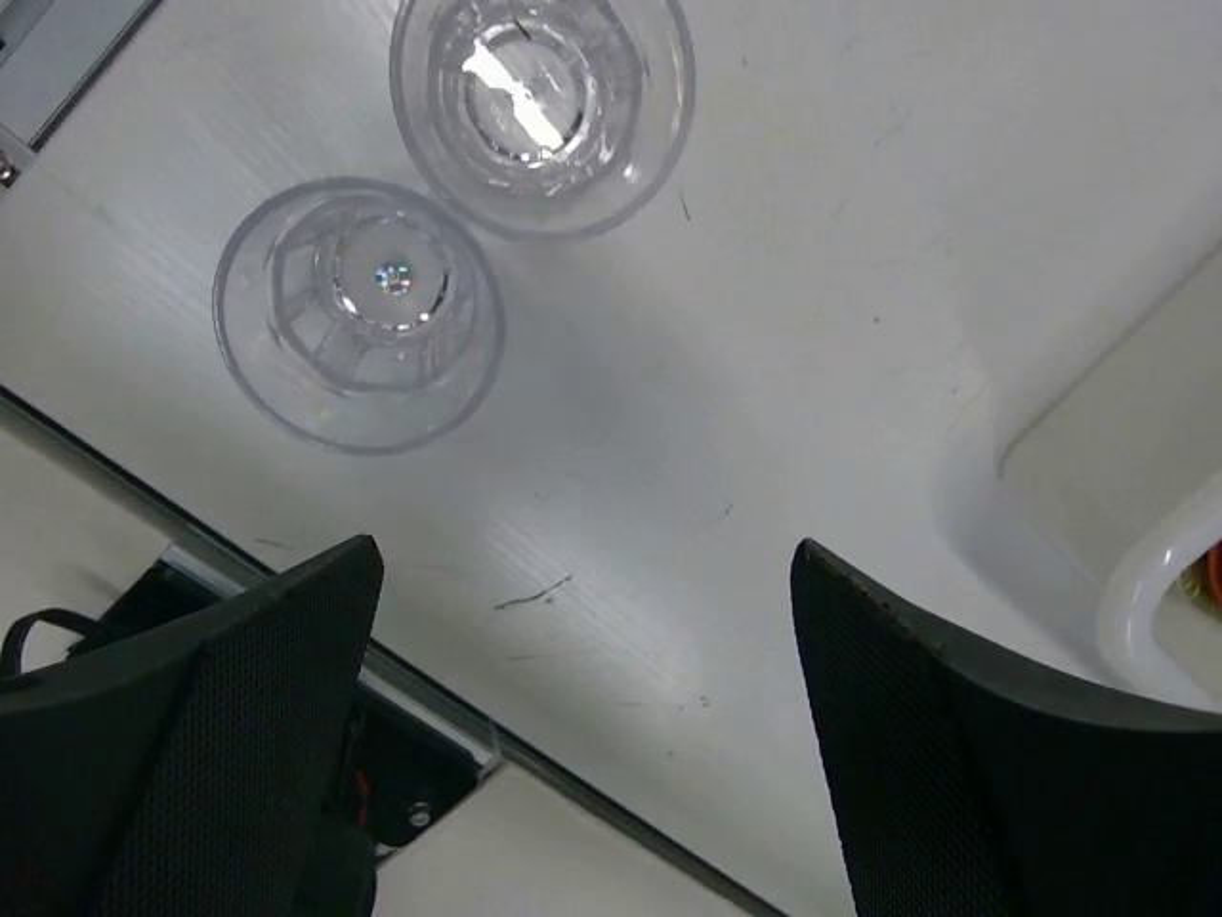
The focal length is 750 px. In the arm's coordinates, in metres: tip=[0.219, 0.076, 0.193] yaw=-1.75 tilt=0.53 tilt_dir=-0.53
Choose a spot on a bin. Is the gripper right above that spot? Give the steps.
Bin: at (1146, 574)
Where the gripper would land: (513, 341)
Gap right in the picture: about 0.216 m
Gap up in the picture: about -0.065 m
Picture right, in the arm's axes = (cos(yaw), sin(yaw)) = (cos(-1.75), sin(-1.75)) = (-0.178, -0.984)
Picture up, in the arm's axes = (-sin(yaw), cos(yaw)) = (0.984, -0.178)
Move = gap right * picture right + gap up * picture up = 0.216 * (-0.178, -0.984) + (-0.065) * (0.984, -0.178) = (-0.102, -0.201) m
Target = tip + move = (0.219, 0.076) + (-0.102, -0.201) = (0.117, -0.125) m
Length of the move = sqrt((-0.102)^2 + (-0.201)^2) = 0.225 m
Lined up (within 0.02 m)? 0.225 >= 0.02, so no
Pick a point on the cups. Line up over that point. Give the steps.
Cups: at (359, 312)
Where the gripper would land: (513, 341)
Gap right in the picture: about -0.062 m
Gap up in the picture: about 0.015 m
Picture right, in the arm's axes = (cos(yaw), sin(yaw)) = (cos(-1.75), sin(-1.75)) = (-0.178, -0.984)
Picture up, in the arm's axes = (-sin(yaw), cos(yaw)) = (0.984, -0.178)
Move = gap right * picture right + gap up * picture up = -0.062 * (-0.178, -0.984) + 0.015 * (0.984, -0.178) = (0.026, 0.058) m
Target = tip + move = (0.219, 0.076) + (0.026, 0.058) = (0.245, 0.134) m
Length of the move = sqrt(0.026^2 + 0.058^2) = 0.064 m
Lined up already (within 0.02 m)? 0.064 >= 0.02, so no
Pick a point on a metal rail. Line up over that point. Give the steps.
Metal rail: at (440, 688)
Where the gripper would land: (513, 341)
Gap right in the picture: about -0.045 m
Gap up in the picture: about -0.184 m
Picture right, in the arm's axes = (cos(yaw), sin(yaw)) = (cos(-1.75), sin(-1.75)) = (-0.178, -0.984)
Picture up, in the arm's axes = (-sin(yaw), cos(yaw)) = (0.984, -0.178)
Move = gap right * picture right + gap up * picture up = -0.045 * (-0.178, -0.984) + (-0.184) * (0.984, -0.178) = (-0.173, 0.077) m
Target = tip + move = (0.219, 0.076) + (-0.173, 0.077) = (0.046, 0.153) m
Length of the move = sqrt((-0.173)^2 + 0.077^2) = 0.189 m
Lined up already (within 0.02 m)? 0.189 >= 0.02, so no
